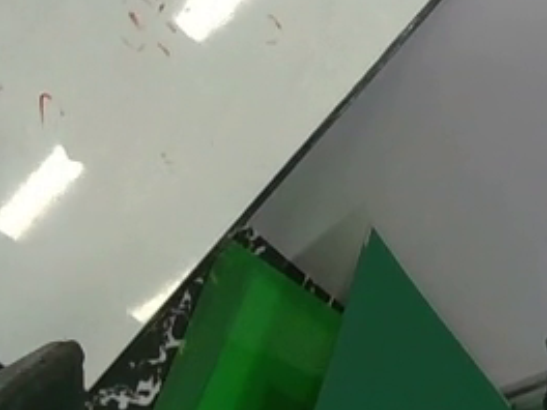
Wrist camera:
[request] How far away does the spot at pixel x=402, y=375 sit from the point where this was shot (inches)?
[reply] Roughly 24.2 inches
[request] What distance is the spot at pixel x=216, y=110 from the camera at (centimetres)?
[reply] Roughly 51.9 centimetres
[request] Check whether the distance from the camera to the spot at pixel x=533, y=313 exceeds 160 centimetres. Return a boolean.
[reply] False
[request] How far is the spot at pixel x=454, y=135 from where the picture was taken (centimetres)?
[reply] Roughly 63.4 centimetres
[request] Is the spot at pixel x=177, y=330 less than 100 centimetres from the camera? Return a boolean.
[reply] True
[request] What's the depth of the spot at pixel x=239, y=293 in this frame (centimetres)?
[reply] Roughly 70.0 centimetres
